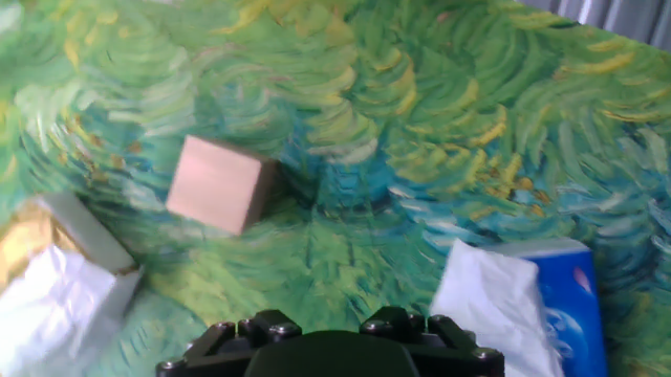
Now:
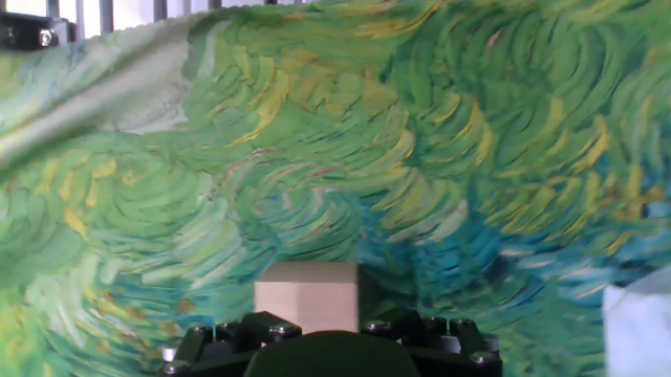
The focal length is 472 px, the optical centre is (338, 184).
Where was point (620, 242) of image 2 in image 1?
[483, 212]
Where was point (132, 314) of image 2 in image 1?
[92, 140]
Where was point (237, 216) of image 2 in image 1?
[196, 90]
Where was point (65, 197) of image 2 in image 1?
[70, 29]
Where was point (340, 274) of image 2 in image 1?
[255, 156]
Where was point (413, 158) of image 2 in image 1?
[349, 92]
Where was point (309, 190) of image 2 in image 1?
[260, 89]
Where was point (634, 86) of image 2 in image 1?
[540, 93]
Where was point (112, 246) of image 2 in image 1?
[93, 81]
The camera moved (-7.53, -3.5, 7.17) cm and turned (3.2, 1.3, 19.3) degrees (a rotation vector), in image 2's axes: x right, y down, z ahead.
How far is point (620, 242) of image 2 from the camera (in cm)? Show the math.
Same point in image 1: (483, 212)
Lens distortion: small
Without the rotation = (483, 212) rotated by (-3.2, -1.3, -19.3) degrees = (477, 190)
Disparity in x = 477 - 620 = -143 px
Pixels from centre = 477 - 338 = 139 px
Depth = (focal length * move right - pixels from centre * move ahead) / disparity = (472 * (-7.53) - 139 * 7.17) / (-143) = (-3554.16 - 996.63) / (-143) = -4550.79 / (-143) = 31.8 cm
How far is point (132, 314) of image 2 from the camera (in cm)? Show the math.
Same point in image 1: (92, 140)
Lens distortion: small
Without the rotation = (92, 140) rotated by (-3.2, -1.3, -19.3) degrees = (82, 252)
Disparity in y = 252 - 314 = -62 px
Pixels from centre = 252 - 184 = 68 px
Depth = (focal length * move down - pixels from centre * move ahead) / disparity = (472 * (-3.5) - 68 * 7.17) / (-62) = (-1652 - 487.56) / (-62) = -2139.56 / (-62) = 34.5 cm
